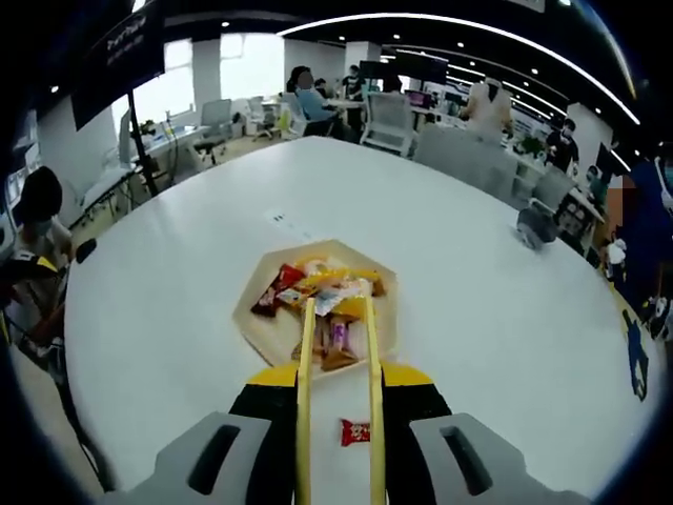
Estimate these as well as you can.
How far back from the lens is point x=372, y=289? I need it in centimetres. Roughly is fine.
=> 29 centimetres
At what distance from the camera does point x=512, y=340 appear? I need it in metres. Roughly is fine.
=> 0.26 metres
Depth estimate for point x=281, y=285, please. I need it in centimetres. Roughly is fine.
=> 29 centimetres
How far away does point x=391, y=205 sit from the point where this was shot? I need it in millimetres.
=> 502 millimetres
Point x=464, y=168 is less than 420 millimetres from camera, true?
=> no
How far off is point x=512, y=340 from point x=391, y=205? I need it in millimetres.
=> 385 millimetres
